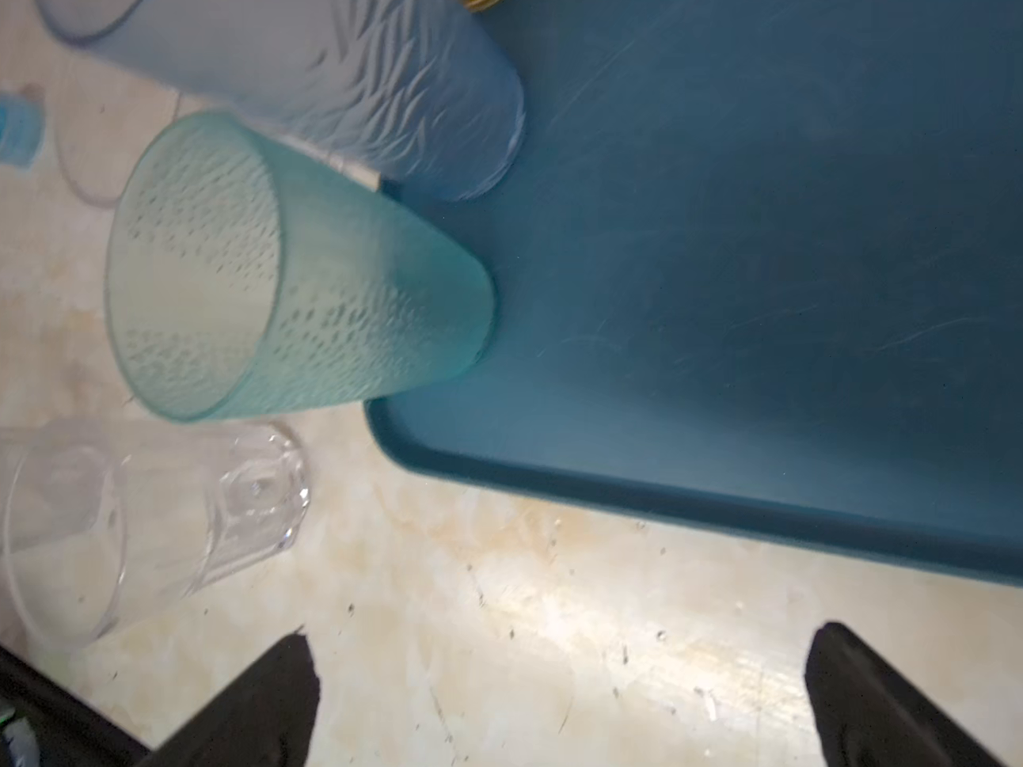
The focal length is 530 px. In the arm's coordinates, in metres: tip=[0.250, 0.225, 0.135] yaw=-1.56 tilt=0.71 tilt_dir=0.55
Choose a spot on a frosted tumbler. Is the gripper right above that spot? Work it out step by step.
Frosted tumbler: pixel (285, 8)
Going straight down, the gripper lands at: (683, 528)
Gap right in the picture ≈ -0.068 m
Gap up in the picture ≈ 0.132 m
Picture right, in the arm's axes = (cos(yaw), sin(yaw)) = (cos(-1.56), sin(-1.56)) = (0.011, -1.000)
Picture up, in the arm's axes = (-sin(yaw), cos(yaw)) = (1.000, 0.011)
Move = gap right * picture right + gap up * picture up = -0.068 * (0.011, -1.000) + 0.132 * (1.000, 0.011) = (0.131, 0.069) m
New position = tip + move = (0.250, 0.225) + (0.131, 0.069) = (0.381, 0.294) m
Length of the move = sqrt(0.131^2 + 0.069^2) = 0.148 m
Lined up (within 0.02 m)? 0.148 >= 0.02, so no
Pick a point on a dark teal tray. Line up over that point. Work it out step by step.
Dark teal tray: pixel (908, 232)
Going straight down, the gripper lands at: (683, 528)
Gap right in the picture ≈ 0.079 m
Gap up in the picture ≈ 0.096 m
Picture right, in the arm's axes = (cos(yaw), sin(yaw)) = (cos(-1.56), sin(-1.56)) = (0.011, -1.000)
Picture up, in the arm's axes = (-sin(yaw), cos(yaw)) = (1.000, 0.011)
Move = gap right * picture right + gap up * picture up = 0.079 * (0.011, -1.000) + 0.096 * (1.000, 0.011) = (0.097, -0.078) m
New position = tip + move = (0.250, 0.225) + (0.097, -0.078) = (0.347, 0.147) m
Length of the move = sqrt(0.097^2 + (-0.078)^2) = 0.124 m
Lined up before moving (within 0.02 m)? 0.124 >= 0.02, so no
